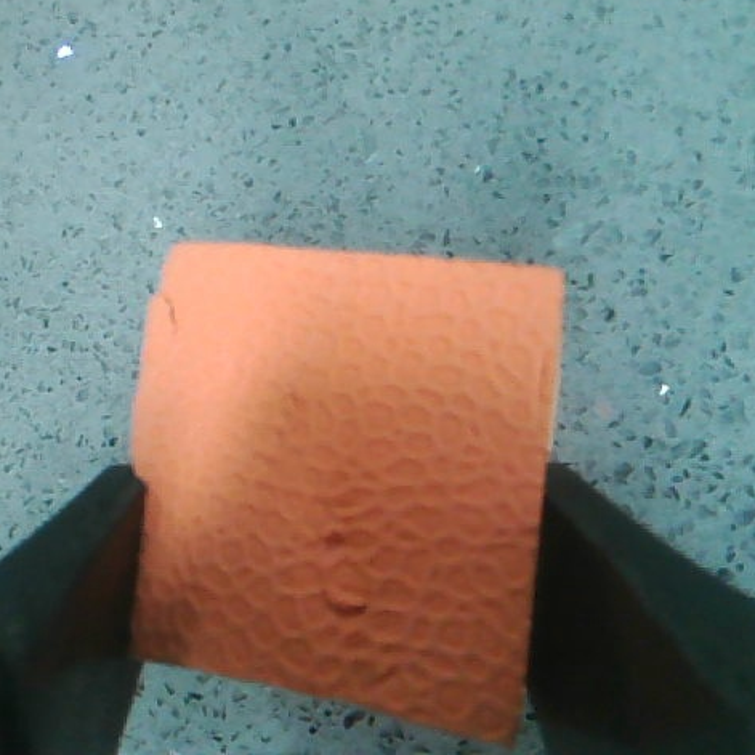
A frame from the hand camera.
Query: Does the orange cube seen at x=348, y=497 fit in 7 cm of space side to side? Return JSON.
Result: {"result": true}
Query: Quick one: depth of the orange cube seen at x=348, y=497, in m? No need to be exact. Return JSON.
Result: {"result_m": 0.10}
